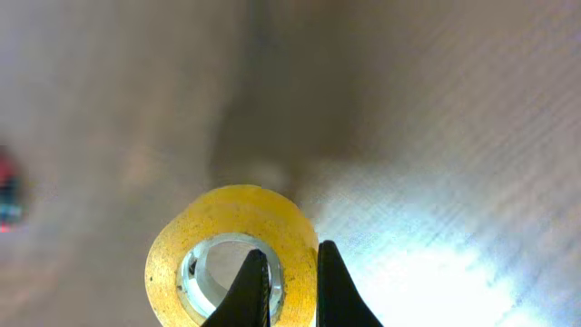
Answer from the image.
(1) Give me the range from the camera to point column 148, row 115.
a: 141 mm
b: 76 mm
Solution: a: 141 mm
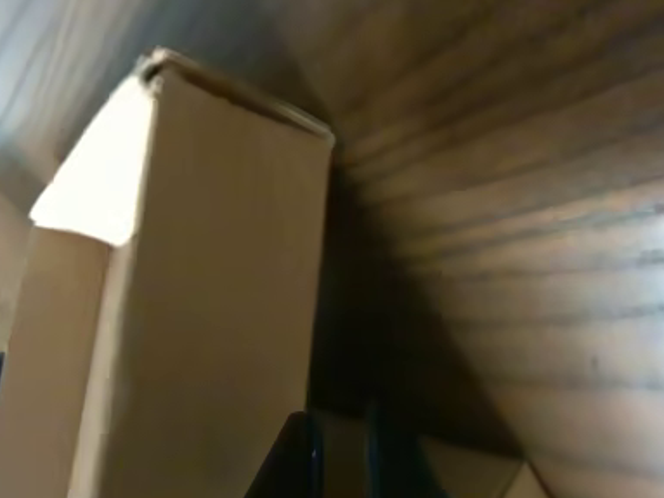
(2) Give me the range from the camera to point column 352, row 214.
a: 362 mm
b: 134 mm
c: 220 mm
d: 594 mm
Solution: b: 134 mm
